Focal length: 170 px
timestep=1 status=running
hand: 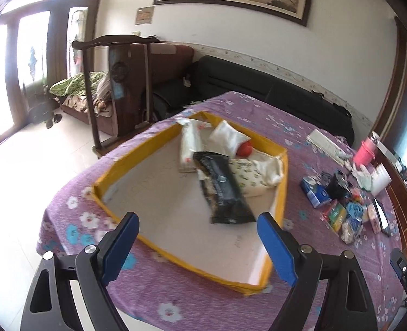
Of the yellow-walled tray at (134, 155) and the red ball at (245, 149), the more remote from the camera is the red ball.
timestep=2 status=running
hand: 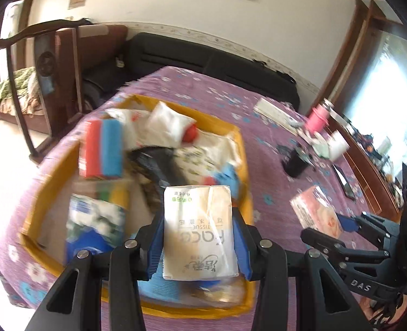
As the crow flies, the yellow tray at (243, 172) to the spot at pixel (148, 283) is 18.8 cm.
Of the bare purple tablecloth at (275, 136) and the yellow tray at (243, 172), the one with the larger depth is the bare purple tablecloth.
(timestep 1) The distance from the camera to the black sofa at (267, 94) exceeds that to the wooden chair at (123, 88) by 74.6 cm.
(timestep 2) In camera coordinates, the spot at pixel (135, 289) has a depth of 4.7 cm.
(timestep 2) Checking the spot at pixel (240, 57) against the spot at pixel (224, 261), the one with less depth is the spot at pixel (224, 261).
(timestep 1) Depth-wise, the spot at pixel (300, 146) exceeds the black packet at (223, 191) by 24.6 cm.
